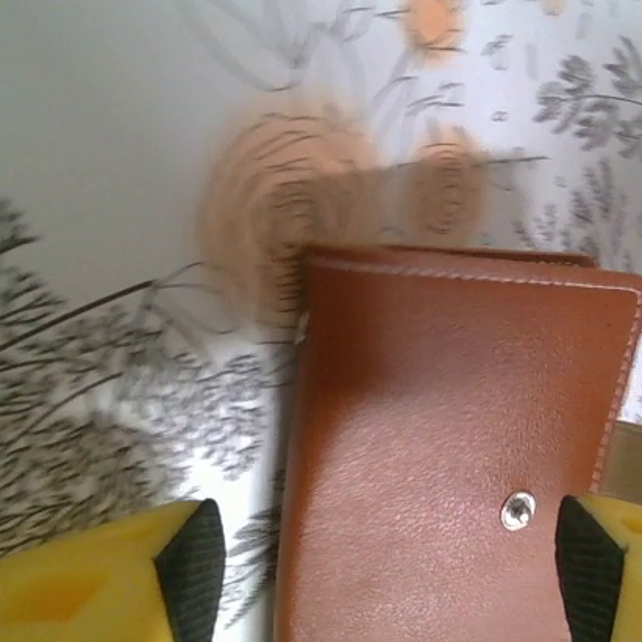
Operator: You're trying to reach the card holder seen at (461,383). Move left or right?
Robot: right
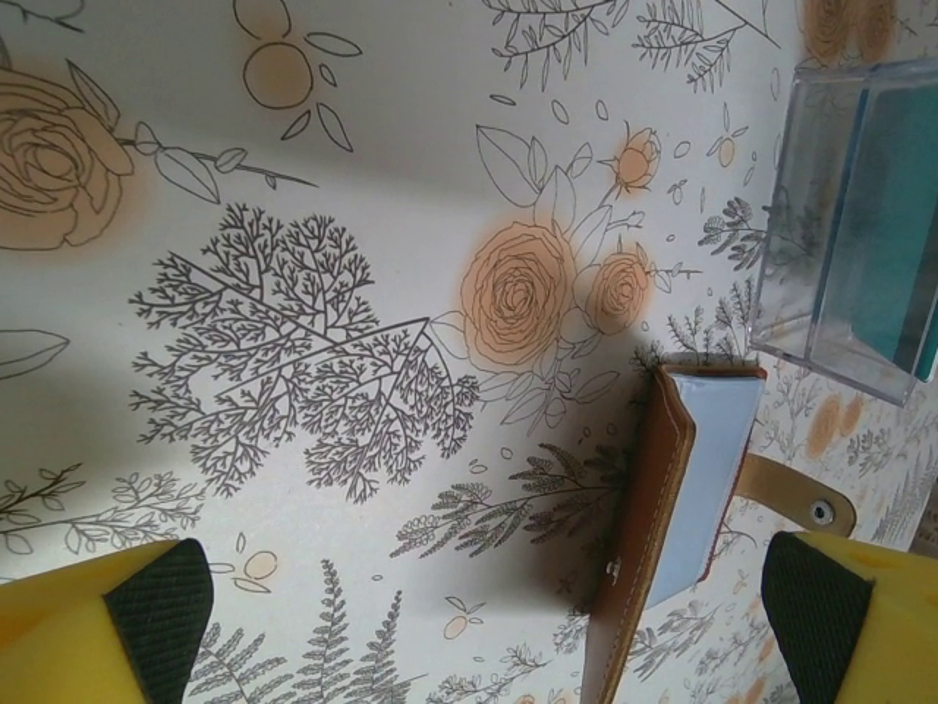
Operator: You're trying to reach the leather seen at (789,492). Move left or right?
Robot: right
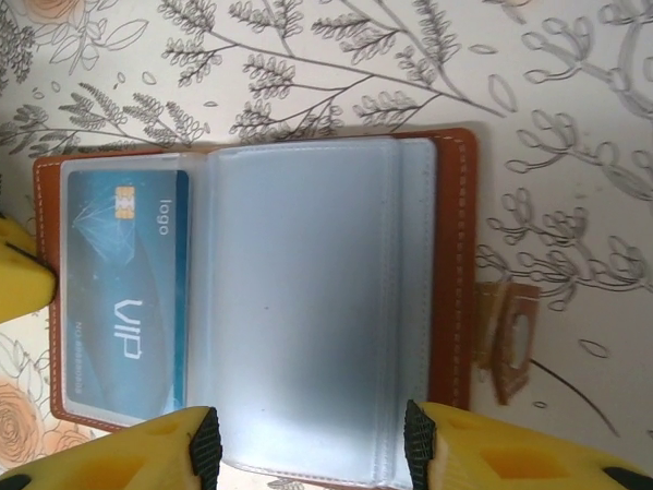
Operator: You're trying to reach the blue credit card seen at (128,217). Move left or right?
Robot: left
